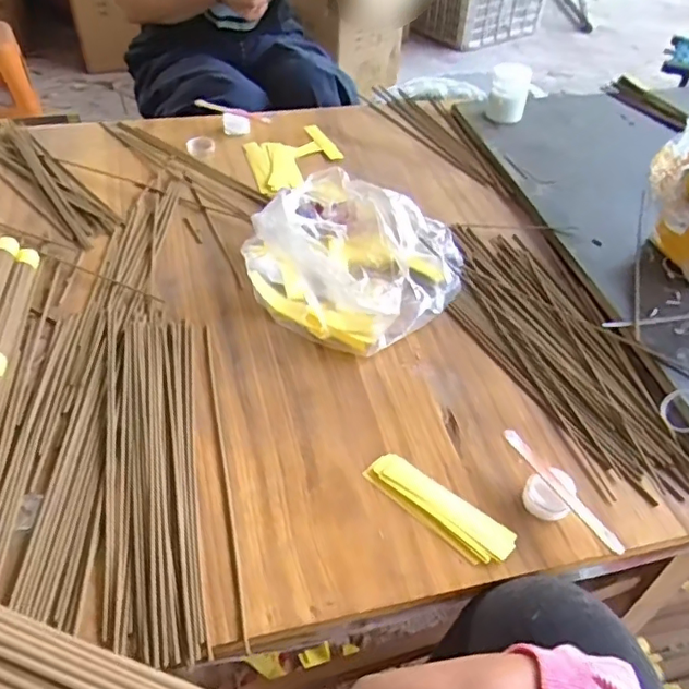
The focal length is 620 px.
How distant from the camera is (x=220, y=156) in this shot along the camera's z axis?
858 millimetres

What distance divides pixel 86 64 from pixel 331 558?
6.746 ft

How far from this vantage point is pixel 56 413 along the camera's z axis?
530mm

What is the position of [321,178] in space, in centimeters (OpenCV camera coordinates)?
(-2.7, -19.3, 72.0)

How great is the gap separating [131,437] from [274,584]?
0.568ft

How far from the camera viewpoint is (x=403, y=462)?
20.26 inches

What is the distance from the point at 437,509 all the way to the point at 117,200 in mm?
548

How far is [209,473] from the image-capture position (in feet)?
1.64

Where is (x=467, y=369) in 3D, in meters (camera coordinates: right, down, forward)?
(0.118, 0.024, 0.594)

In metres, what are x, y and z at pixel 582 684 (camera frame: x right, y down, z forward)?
(0.108, 0.154, 0.281)

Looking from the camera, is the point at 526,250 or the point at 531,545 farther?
the point at 526,250

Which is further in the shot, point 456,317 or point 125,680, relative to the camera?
point 456,317

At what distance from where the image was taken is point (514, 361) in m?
0.60

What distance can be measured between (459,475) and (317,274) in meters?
0.21

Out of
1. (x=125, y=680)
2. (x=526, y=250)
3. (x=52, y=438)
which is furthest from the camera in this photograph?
(x=526, y=250)

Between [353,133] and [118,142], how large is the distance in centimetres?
33.4

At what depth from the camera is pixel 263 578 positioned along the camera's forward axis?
1.459ft

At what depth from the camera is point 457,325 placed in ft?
2.09

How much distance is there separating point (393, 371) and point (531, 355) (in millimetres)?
137

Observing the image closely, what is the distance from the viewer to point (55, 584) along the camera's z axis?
0.43m

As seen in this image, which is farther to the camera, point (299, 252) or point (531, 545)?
point (299, 252)

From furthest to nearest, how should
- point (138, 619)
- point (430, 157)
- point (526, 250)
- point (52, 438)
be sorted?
point (430, 157) > point (526, 250) > point (52, 438) > point (138, 619)

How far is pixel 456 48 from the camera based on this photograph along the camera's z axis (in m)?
2.35
